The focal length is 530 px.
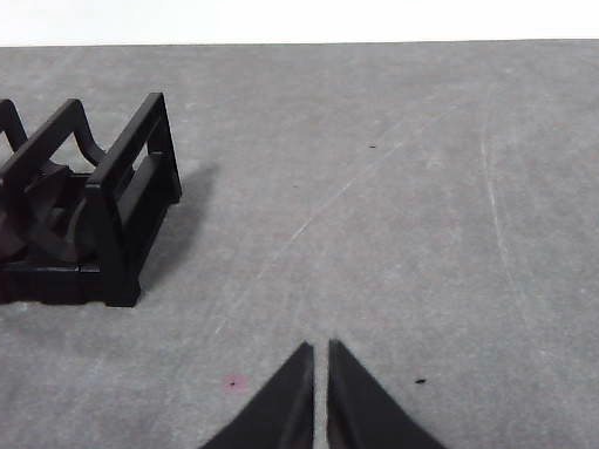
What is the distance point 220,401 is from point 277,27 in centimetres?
54.5

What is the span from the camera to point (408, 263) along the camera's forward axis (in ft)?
1.048

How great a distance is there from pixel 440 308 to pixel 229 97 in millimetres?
340

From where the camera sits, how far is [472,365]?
0.255 meters

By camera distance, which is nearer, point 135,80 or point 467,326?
point 467,326

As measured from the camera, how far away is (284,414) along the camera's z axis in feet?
0.287

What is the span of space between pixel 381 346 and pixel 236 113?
311 millimetres

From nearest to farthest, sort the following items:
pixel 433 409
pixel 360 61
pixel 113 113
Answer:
pixel 433 409 → pixel 113 113 → pixel 360 61

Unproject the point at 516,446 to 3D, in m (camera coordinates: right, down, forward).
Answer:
(0.091, 0.093, 0.219)

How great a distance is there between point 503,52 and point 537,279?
43.3cm

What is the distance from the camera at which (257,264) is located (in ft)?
1.057

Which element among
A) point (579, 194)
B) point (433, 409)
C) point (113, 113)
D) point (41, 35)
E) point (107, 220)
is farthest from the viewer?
point (41, 35)

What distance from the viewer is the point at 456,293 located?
296mm

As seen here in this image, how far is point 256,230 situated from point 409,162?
147mm

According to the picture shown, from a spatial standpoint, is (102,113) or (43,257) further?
(102,113)

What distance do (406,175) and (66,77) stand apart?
40.0 cm

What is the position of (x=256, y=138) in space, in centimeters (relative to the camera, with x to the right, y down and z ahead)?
(-3.8, -7.4, 46.2)

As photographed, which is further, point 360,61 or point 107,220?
point 360,61

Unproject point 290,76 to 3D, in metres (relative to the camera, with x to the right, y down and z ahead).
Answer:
(-0.010, -0.163, 0.588)

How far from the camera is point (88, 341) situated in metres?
0.275

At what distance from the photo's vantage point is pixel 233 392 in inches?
9.70

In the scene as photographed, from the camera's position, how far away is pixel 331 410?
0.110 metres

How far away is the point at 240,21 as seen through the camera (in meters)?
0.671
